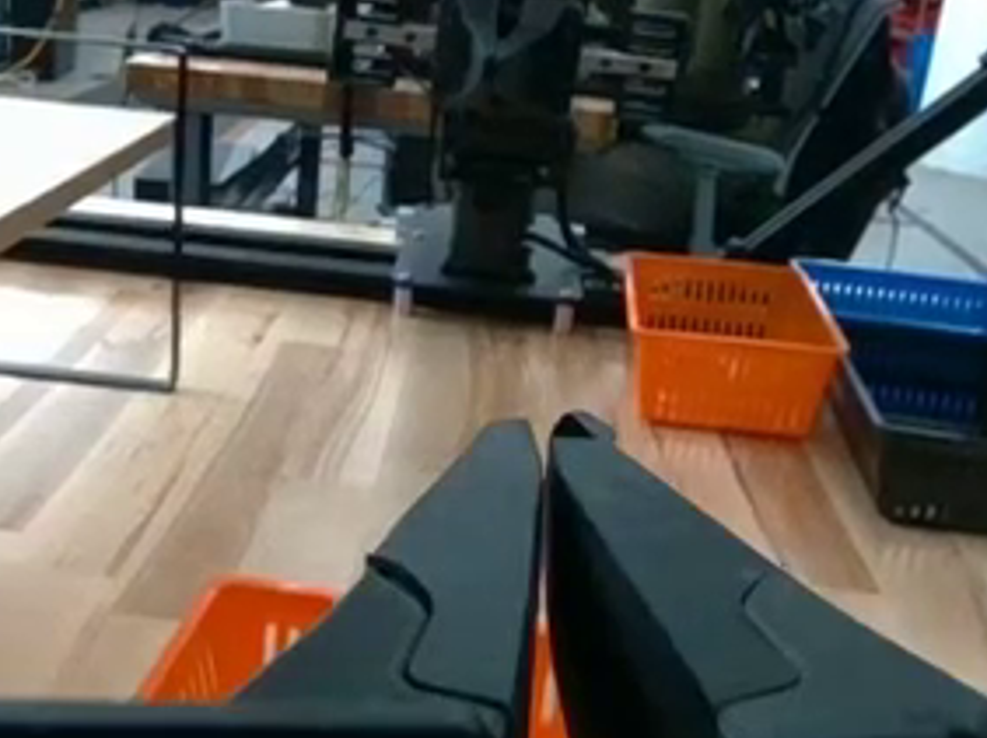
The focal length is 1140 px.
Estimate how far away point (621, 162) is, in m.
0.74
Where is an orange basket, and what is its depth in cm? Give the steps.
Location: (736, 365)
Edge pixels: (636, 337), (841, 356)
Span in pixels = √((841 - 636)² + (356 - 337)²) = 206 px
Real span ≈ 11.0 cm
Depth = focal length · real span / span in pixels = 1140 · 11.0 / 206 = 60.9 cm
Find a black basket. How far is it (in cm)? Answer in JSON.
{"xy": [985, 452], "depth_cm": 51.9}
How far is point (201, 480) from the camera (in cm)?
52.1
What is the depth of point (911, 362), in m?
0.67
